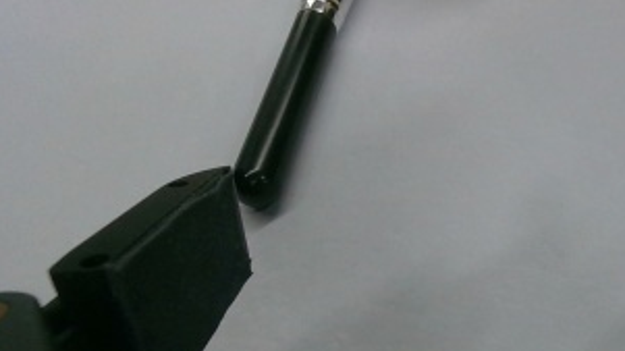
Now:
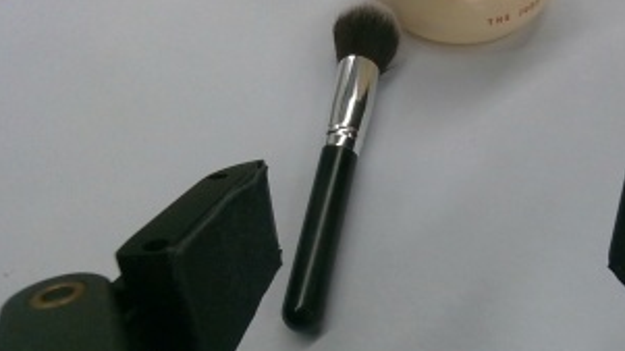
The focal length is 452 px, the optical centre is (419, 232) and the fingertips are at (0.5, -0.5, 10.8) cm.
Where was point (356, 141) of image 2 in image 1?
[337, 13]
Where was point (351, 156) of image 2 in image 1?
[330, 27]
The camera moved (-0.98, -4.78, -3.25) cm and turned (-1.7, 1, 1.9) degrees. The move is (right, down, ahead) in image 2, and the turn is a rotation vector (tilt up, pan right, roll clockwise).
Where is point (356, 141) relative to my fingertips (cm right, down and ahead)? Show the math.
Same point in image 1: (337, 13)
Lens distortion: small
Corrected for the turn = (337, 13) rotated by (1.7, -1, -1.9) degrees = (320, -2)
Shift in y = -2 − 141 = -143 px
Pixels from centre = -2 − 232 = -234 px
Depth = (focal length × move down − pixels from centre × move ahead) ÷ shift = (452 × (-4.78) − (-234) × (-3.25)) ÷ (-143) = (-2160.56 − 760.5) ÷ (-143) = -2921.06 ÷ (-143) = 20.4 cm
Right of the camera = (x − centre x) × depth ÷ focal length = (356 − 419) × 20.4 ÷ 452 = -2.8 cm
Down from the camera = (y − centre y) × depth ÷ focal length = (141 − 232) × 20.4 ÷ 452 = -4.1 cm
Offset = (right, down, depth) − fingertips = (-2.8, -4.1, 20.4) − (0.5, -0.5, 10.8) = (-3.3, -3.6, 9.6) cm
Would closing now pinch that exact spot? no
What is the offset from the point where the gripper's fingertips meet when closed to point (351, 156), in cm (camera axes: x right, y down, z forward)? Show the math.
Same point in image 1: (330, 27)
Lens distortion: small
Corrected for the turn = (330, 27) rotated by (1.7, -1, -1.9) degrees = (313, 13)
Shift in y = 13 − 156 = -143 px
Pixels from centre = 13 − 232 = -219 px
Depth = (focal length × move down − pixels from centre × move ahead) ÷ shift = (452 × (-4.78) − (-219) × (-3.25)) ÷ (-143) = (-2160.56 − 711.75) ÷ (-143) = -2872.31 ÷ (-143) = 20.1 cm
Right of the camera = (x − centre x) × depth ÷ focal length = (351 − 419) × 20.1 ÷ 452 = -3.0 cm
Down from the camera = (y − centre y) × depth ÷ focal length = (156 − 232) × 20.1 ÷ 452 = -3.4 cm
Offset = (right, down, depth) − fingertips = (-3.0, -3.4, 20.1) − (0.5, -0.5, 10.8) = (-3.5, -2.9, 9.3) cm
Would closing now pinch that exact spot? no
